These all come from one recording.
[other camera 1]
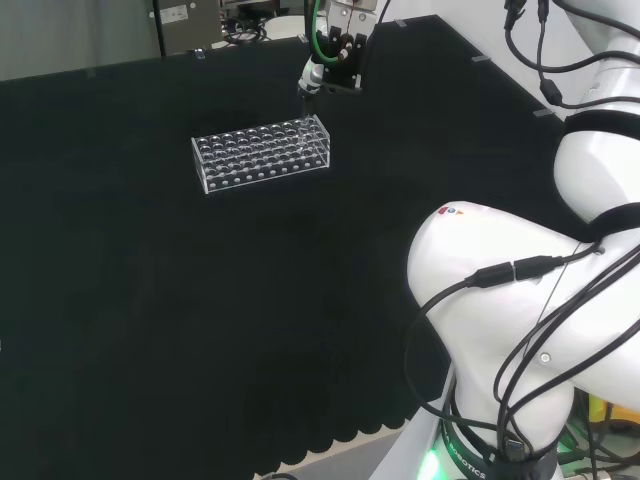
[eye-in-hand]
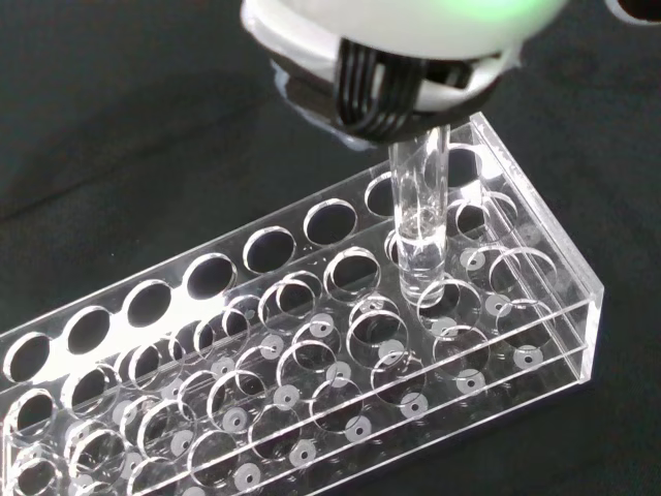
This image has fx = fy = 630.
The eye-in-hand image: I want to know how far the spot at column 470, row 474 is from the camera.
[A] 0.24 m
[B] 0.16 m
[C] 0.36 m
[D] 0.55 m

A

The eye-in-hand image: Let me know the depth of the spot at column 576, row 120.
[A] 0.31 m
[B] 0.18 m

A

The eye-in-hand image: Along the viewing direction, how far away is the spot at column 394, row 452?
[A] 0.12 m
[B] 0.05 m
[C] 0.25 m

C

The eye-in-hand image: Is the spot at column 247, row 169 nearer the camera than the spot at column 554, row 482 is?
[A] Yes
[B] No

B

